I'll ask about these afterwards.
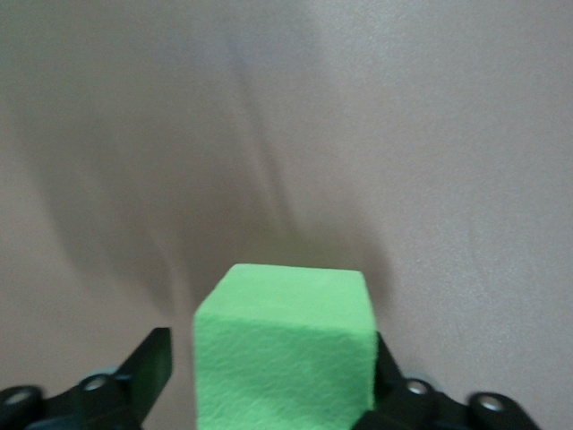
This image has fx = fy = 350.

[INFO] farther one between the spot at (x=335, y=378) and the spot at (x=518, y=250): the spot at (x=518, y=250)
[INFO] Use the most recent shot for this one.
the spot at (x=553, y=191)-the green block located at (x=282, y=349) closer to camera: the green block located at (x=282, y=349)
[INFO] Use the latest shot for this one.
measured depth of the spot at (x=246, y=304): 121 mm
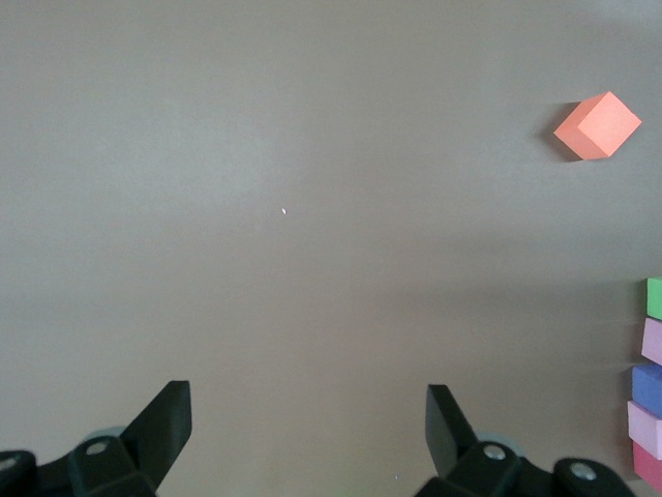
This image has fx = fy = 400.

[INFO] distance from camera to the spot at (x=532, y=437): 659 mm
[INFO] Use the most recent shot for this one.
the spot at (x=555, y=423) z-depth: 655 mm
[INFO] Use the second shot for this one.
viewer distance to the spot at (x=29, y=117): 594 mm
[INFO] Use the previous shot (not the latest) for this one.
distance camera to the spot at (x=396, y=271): 158 mm
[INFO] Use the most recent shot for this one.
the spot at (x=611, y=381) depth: 644 mm
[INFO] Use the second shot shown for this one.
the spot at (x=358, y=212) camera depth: 610 mm
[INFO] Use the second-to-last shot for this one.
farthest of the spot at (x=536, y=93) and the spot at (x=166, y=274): the spot at (x=166, y=274)
